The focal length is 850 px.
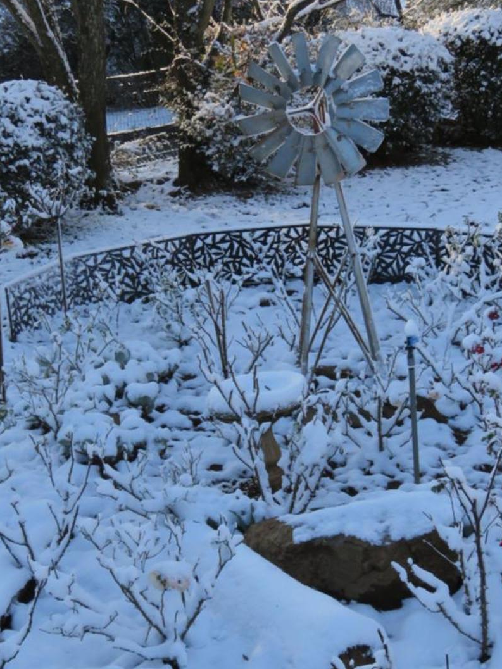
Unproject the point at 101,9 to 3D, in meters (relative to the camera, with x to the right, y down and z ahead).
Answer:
(-1.61, -3.47, 9.27)

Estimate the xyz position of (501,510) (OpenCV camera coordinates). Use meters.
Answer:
(0.89, 0.63, 3.04)

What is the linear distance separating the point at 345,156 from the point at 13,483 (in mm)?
2417

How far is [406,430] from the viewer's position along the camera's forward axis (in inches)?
172

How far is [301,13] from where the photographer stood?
9811 millimetres

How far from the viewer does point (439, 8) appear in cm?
1476

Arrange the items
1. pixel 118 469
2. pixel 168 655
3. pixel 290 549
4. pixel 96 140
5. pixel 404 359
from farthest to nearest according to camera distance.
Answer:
1. pixel 96 140
2. pixel 404 359
3. pixel 118 469
4. pixel 290 549
5. pixel 168 655

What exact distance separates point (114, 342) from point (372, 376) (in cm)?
168

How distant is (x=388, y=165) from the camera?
10.7 m

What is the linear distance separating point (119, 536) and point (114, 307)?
136 inches

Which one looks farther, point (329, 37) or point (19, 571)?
point (329, 37)

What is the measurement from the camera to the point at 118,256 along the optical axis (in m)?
6.63

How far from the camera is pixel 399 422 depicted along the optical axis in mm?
4457

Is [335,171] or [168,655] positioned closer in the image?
[168,655]

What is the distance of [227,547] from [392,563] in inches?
23.2

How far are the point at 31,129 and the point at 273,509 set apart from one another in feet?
17.7

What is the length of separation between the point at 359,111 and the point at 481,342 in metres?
1.50

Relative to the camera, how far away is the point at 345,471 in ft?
13.5

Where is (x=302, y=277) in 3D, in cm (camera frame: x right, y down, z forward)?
(41, -45, 688)

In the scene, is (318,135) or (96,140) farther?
(96,140)

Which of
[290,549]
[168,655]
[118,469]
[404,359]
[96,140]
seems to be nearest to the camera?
[168,655]

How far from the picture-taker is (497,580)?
3168mm

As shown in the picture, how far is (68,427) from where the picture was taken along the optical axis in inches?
161
